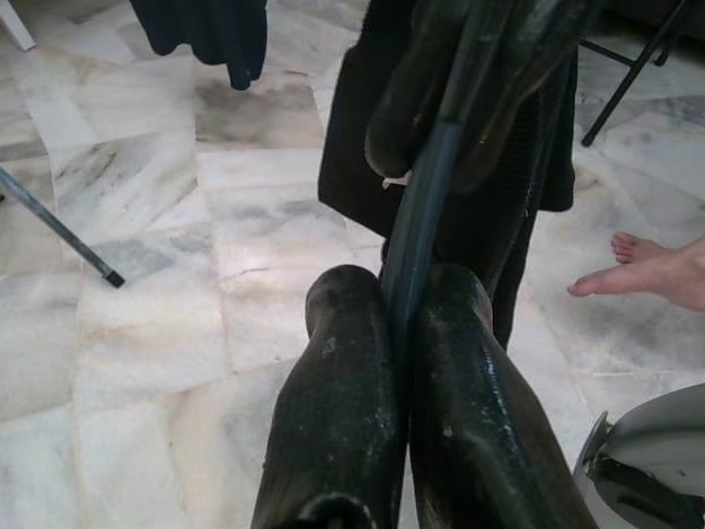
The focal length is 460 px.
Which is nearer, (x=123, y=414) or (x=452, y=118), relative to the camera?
(x=452, y=118)

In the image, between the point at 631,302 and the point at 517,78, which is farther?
the point at 631,302

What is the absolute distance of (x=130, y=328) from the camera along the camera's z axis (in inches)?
34.53

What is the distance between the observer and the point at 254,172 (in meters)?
1.08

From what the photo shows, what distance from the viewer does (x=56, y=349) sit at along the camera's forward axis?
0.86 metres

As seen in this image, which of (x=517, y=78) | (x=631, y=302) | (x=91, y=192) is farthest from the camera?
(x=91, y=192)

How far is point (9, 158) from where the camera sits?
44.39 inches

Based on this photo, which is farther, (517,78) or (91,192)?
(91,192)

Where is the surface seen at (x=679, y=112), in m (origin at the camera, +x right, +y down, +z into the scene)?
(0.853, -0.397, 1.175)

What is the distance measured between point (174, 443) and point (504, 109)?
0.82 metres

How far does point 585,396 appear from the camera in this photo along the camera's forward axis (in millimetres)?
799

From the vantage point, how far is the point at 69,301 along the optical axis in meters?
0.91

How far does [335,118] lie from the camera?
0.14 m

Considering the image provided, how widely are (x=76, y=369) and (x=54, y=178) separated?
509 millimetres

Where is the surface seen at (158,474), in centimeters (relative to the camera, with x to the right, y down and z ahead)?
(-31.4, 34.0, 74.1)

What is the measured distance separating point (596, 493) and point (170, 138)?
1.13 meters

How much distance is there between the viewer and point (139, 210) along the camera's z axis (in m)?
1.03

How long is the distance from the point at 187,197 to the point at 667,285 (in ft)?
3.12

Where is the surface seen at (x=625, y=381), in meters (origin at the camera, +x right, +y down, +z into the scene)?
(0.492, 0.211, 0.812)

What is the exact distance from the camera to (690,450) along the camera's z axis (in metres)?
0.33

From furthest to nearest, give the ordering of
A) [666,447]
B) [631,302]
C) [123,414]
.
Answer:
1. [631,302]
2. [123,414]
3. [666,447]

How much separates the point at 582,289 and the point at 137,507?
807mm

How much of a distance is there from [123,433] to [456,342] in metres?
0.86
